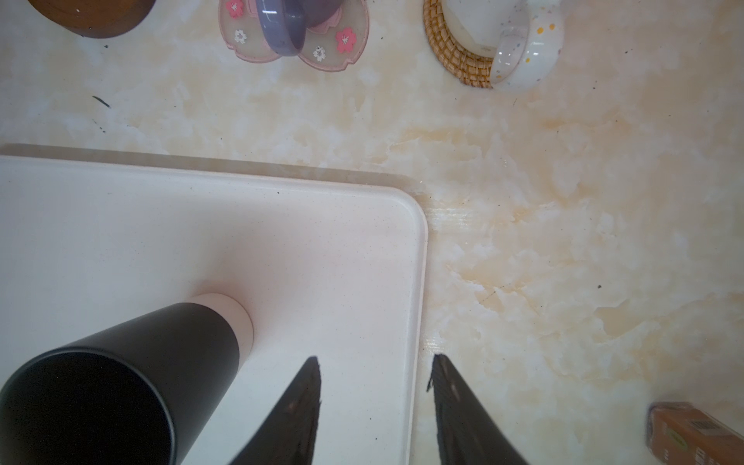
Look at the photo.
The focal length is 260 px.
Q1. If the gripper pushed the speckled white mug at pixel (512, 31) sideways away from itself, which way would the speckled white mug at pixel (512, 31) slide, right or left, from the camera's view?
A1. right

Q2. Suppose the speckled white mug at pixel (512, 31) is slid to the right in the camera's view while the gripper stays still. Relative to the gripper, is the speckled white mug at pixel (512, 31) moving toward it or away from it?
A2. away from it

